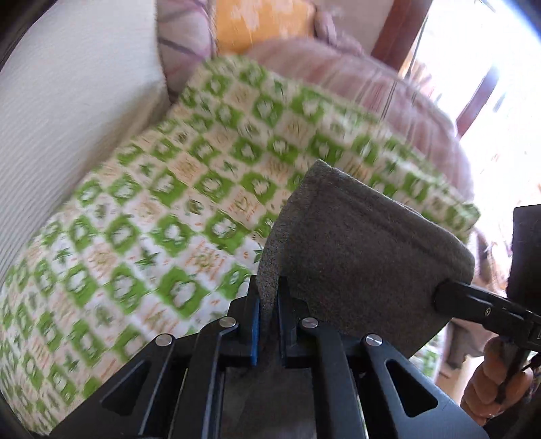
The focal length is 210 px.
[INFO] closer one (the surface at (x=253, y=222), the surface at (x=321, y=224)): The surface at (x=321, y=224)
[INFO] farther from viewpoint the surface at (x=422, y=242) vs the surface at (x=306, y=133): The surface at (x=306, y=133)
[INFO] the surface at (x=328, y=190) distance to camera: 0.10 metres
